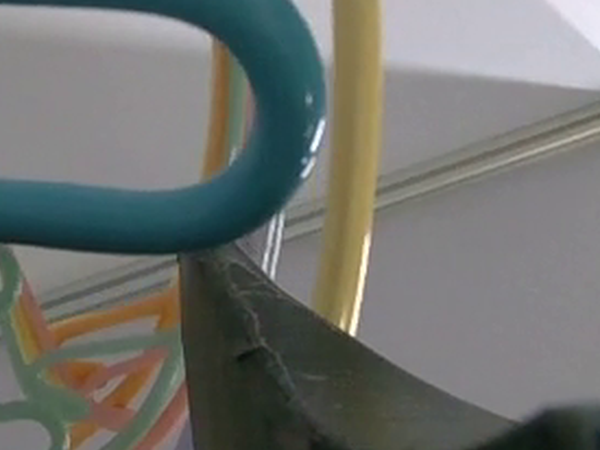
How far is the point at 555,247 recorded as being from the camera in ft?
3.482

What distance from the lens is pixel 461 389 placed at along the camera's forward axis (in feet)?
3.305

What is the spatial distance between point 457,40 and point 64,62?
0.365 m

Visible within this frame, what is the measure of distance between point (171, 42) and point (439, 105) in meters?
0.353

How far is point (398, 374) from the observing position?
89 millimetres

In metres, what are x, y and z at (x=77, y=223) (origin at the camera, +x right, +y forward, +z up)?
(-0.019, 0.078, 0.000)

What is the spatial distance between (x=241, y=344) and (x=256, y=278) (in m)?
0.019

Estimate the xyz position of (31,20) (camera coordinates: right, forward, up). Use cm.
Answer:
(-18.3, 61.4, 13.9)

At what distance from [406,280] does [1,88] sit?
0.525m

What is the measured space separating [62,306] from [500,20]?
19.00 inches

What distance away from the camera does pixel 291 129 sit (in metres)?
0.074

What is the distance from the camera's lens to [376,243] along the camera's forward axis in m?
1.065

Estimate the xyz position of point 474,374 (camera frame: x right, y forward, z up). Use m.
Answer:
(0.164, 1.012, -0.145)

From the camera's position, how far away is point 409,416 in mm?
76

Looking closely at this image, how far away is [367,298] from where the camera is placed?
1.048m

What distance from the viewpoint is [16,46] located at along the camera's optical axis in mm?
632

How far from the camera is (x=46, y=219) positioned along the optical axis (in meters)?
0.079
